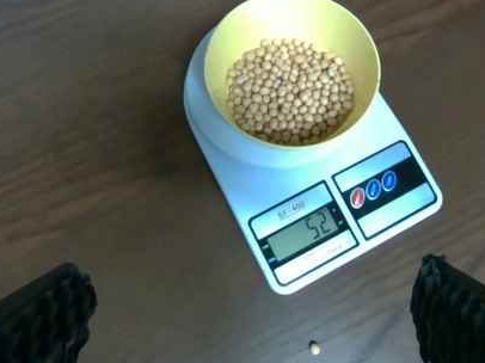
[request] Which vertical adjustment, up or down in the camera picture, aims the jaws straight at the pale-yellow bowl @ (283, 14)?
A. up
B. down
[reply] A.
[request] How much further along its pointing direction must the tool tip go to reach the level of the pale-yellow bowl @ (283, 14)?
A. 1526 millimeters
B. 441 millimeters
C. 237 millimeters
D. 821 millimeters
[reply] C.
[request] can u tell if the white digital scale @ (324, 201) is left or right of gripper
A. right
B. left
[reply] A.
[request] Exercise: find the lateral displacement from the fingertips to the pale-yellow bowl @ (283, 14).
A. right: 23 millimeters
B. left: 23 millimeters
[reply] A.
[request] Depth reading at the white digital scale?
A. 624 millimeters
B. 297 millimeters
C. 141 millimeters
D. 1311 millimeters
[reply] B.
